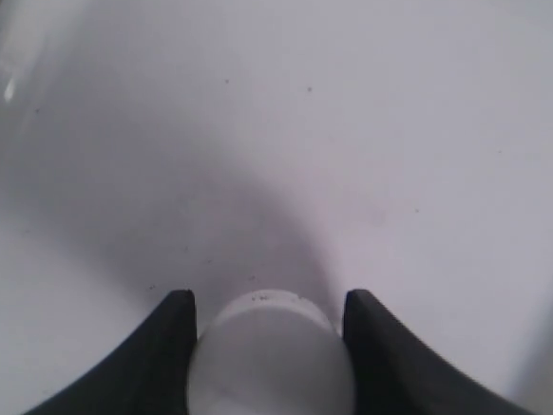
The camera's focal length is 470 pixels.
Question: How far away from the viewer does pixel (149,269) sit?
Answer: 13.9 cm.

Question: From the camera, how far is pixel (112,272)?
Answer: 14.0 cm.

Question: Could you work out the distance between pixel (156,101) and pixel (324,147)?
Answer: 5.2 cm.

